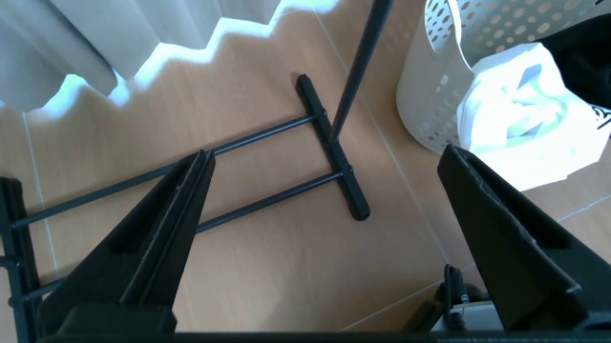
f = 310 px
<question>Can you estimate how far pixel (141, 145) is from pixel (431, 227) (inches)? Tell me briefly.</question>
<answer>The direct distance between pixel (431, 227) and pixel (141, 145) works out to 29.4 in.</answer>
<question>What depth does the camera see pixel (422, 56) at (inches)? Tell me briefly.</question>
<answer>Along the camera's viewing axis, pixel (422, 56) is 23.7 in out.</answer>
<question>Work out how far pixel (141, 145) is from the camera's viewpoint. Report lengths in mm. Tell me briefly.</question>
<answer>Pixel (141, 145) is at a depth of 790 mm.</answer>
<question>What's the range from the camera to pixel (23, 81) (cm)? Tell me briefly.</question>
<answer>The depth of pixel (23, 81) is 71.4 cm.</answer>
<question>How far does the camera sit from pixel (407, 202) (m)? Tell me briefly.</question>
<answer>Relative to the camera, pixel (407, 202) sits at a depth of 0.783 m.</answer>
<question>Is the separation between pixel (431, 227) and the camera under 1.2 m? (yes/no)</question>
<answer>Yes.</answer>
